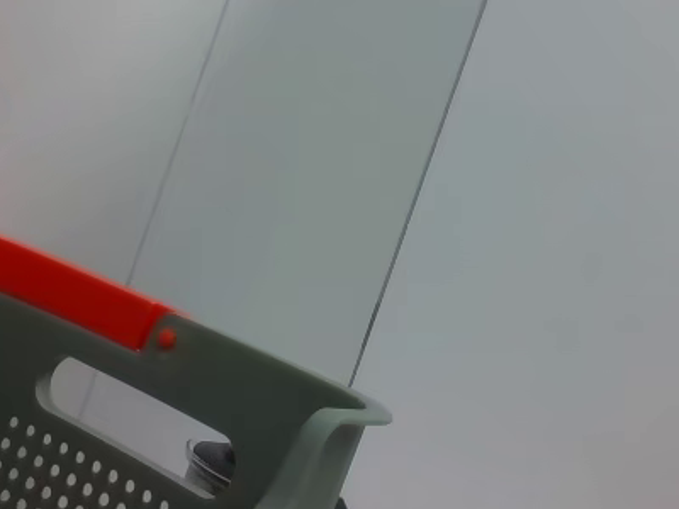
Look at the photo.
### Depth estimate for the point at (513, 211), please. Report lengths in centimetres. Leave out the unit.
92.7

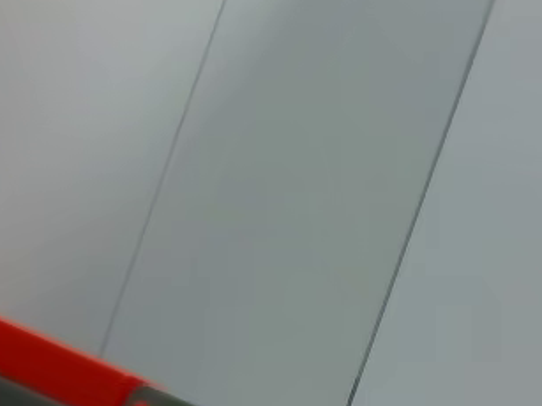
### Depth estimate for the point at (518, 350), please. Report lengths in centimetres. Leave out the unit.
90.5

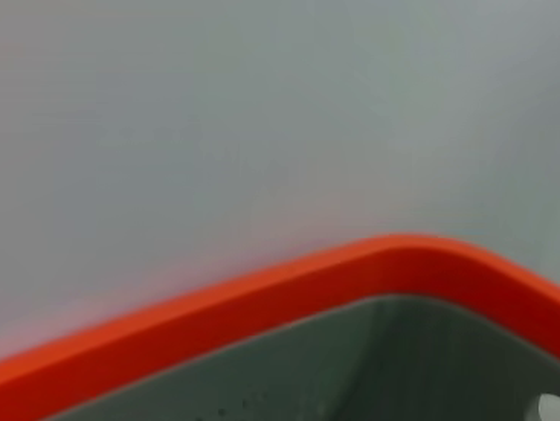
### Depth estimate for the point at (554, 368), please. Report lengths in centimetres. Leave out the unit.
35.0

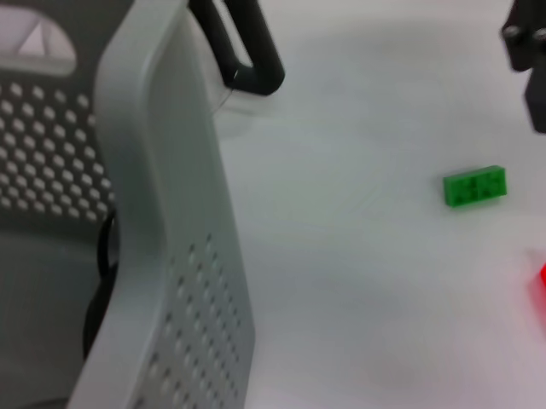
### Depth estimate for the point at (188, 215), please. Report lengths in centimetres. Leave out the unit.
13.1

